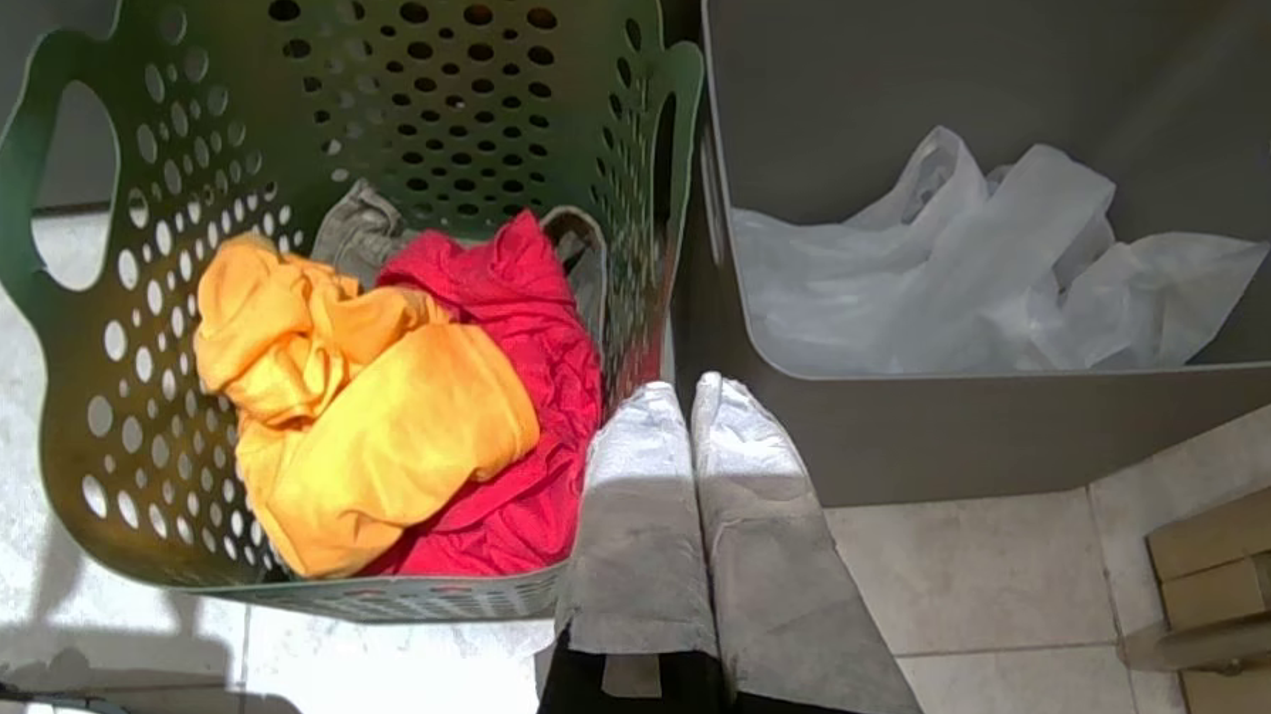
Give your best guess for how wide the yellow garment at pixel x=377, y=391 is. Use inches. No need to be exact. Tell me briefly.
Width-wise, the yellow garment at pixel x=377, y=391 comes in at 6 inches.
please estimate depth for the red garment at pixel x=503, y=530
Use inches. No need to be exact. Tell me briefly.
The red garment at pixel x=503, y=530 lies at roughly 22 inches from the camera.
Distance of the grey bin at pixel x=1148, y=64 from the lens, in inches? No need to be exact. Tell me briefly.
The distance between the lens and the grey bin at pixel x=1148, y=64 is 24 inches.
